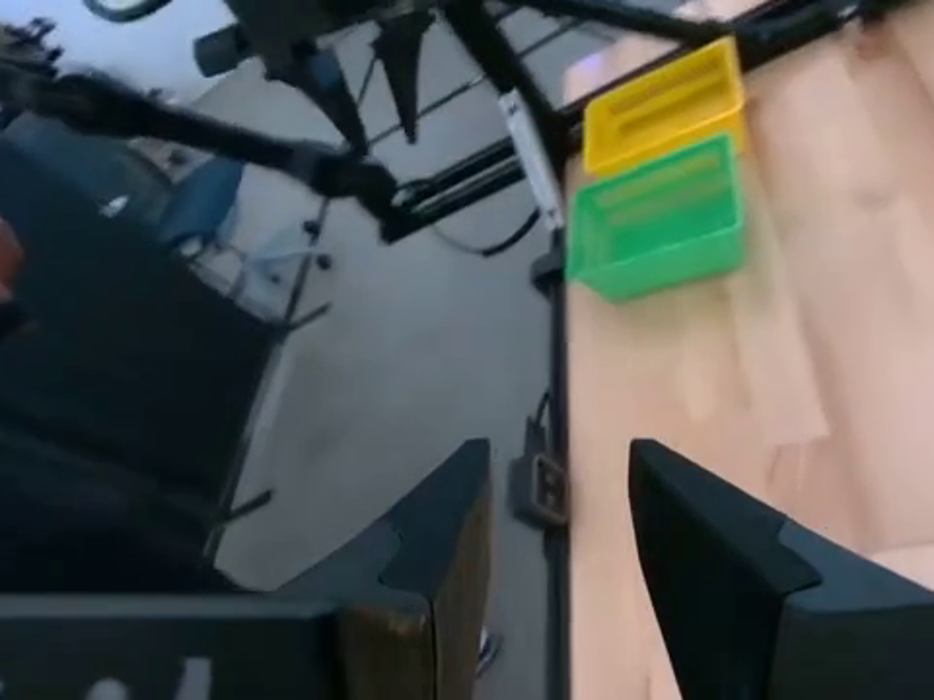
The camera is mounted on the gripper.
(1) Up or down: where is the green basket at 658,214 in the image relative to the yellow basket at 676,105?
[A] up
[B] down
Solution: B
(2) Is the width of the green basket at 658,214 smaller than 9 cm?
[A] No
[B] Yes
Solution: A
